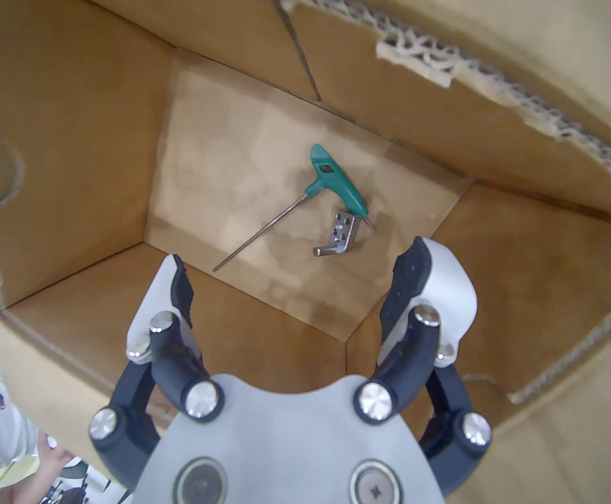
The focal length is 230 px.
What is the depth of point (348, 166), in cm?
20.4
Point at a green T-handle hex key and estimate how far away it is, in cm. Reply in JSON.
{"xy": [336, 183], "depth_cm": 19.8}
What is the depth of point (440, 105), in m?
0.08
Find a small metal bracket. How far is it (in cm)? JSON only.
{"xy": [341, 234], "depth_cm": 21.2}
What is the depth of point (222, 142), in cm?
21.7
